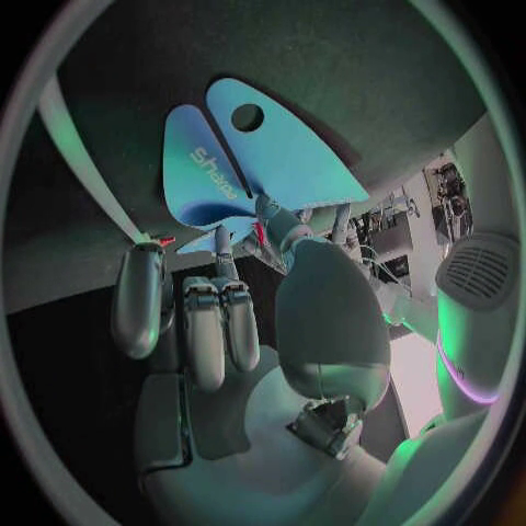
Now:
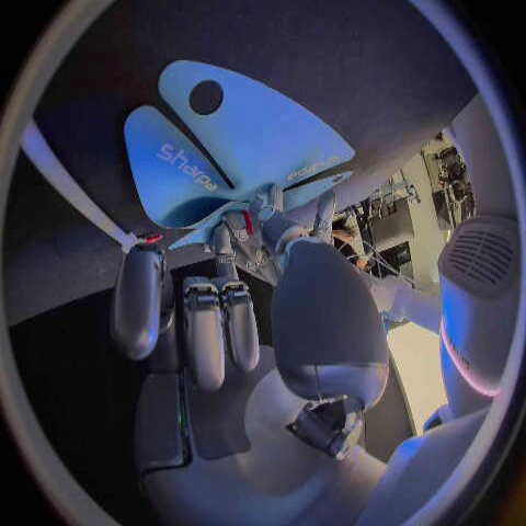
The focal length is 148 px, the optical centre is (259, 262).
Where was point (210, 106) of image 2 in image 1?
[250, 126]
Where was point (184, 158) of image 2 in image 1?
[214, 165]
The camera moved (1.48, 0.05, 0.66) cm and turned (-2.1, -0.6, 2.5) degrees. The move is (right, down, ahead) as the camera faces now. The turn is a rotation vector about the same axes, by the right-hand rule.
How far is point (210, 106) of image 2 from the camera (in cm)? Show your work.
Match in image 1: (250, 126)
Lens distortion: too large to triangulate
Depth by eye ≈ 5.0 cm
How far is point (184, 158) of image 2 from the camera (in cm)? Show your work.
Match in image 1: (214, 165)
Lens distortion: too large to triangulate
Depth by eye ≈ 7.1 cm
